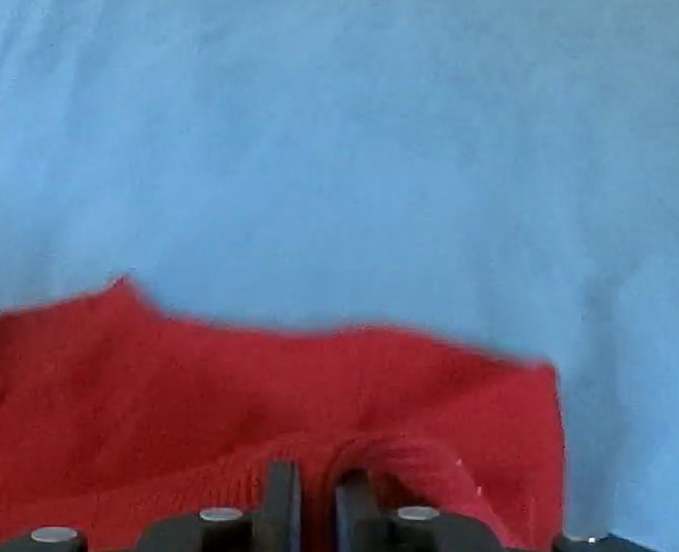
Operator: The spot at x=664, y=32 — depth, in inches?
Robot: 16.4 inches
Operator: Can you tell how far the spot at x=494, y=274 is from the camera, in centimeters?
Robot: 35.9 centimeters
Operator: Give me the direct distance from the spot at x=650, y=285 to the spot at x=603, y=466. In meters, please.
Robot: 0.091 meters
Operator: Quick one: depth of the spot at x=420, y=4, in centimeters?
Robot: 48.0 centimeters
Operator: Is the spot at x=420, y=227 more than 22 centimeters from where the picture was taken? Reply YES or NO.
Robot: YES
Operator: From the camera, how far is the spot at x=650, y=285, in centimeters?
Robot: 33.5 centimeters
